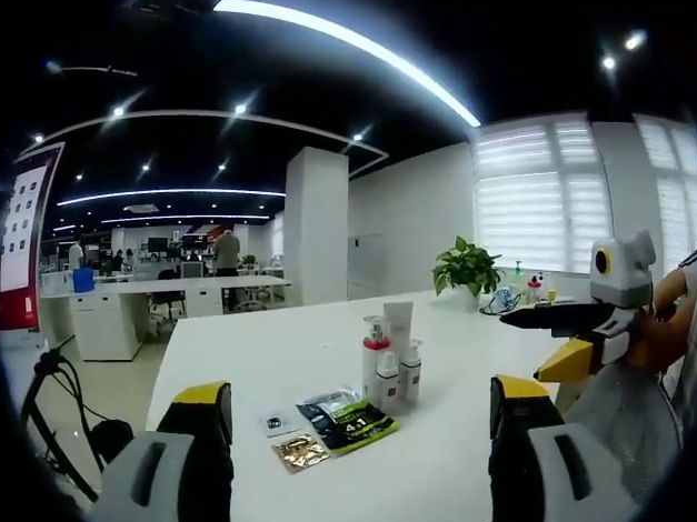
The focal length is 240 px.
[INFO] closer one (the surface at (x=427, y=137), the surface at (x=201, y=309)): The surface at (x=201, y=309).
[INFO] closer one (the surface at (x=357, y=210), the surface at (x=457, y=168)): The surface at (x=457, y=168).
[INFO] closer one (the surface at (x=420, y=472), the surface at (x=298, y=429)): The surface at (x=420, y=472).
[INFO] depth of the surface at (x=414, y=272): 3.15 m.
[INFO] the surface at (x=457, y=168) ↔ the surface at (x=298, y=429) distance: 3.12 m.
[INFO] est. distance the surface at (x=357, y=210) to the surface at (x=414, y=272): 1.69 m.
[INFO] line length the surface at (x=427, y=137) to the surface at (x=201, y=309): 3.52 m.
